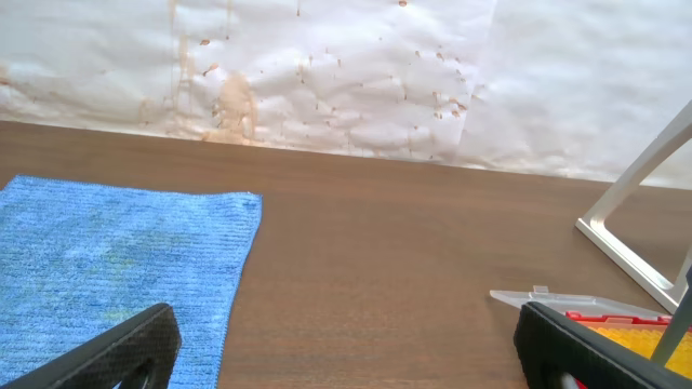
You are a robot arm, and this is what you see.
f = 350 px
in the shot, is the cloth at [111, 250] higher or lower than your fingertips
Higher.
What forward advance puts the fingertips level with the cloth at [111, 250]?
0.194 meters.
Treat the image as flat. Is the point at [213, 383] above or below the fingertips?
Below.
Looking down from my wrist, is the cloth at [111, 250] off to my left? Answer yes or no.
Yes.
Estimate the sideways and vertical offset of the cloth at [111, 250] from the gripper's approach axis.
Left 0.235 meters, down 0.125 meters.
